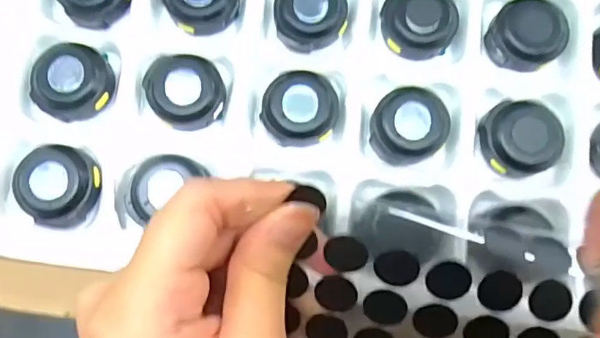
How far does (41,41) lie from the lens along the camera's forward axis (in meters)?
0.207

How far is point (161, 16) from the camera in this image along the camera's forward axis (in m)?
0.212

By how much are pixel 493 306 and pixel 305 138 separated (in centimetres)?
8.9

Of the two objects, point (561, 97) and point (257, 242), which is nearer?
point (257, 242)

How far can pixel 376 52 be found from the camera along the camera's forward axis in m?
0.213

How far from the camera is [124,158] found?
0.660ft

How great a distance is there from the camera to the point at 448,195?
0.642 ft

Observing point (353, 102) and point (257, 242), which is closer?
point (257, 242)

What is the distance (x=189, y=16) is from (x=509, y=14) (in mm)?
128

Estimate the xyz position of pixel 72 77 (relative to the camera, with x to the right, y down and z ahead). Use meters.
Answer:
(-0.087, -0.035, 0.199)

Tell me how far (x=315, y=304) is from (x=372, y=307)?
0.72 inches

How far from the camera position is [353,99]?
0.203 metres

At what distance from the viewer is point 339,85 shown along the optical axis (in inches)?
7.97

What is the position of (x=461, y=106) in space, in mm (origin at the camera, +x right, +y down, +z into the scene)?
(63, -24, 203)

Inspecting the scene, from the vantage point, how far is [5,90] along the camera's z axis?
0.200 m

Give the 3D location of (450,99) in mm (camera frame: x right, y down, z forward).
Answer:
(59, -28, 205)

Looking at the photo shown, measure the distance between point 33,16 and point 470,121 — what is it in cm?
17.8

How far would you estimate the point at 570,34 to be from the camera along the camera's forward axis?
207 mm

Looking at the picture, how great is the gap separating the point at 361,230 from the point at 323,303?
3.7 cm

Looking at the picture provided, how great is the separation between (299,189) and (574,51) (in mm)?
134
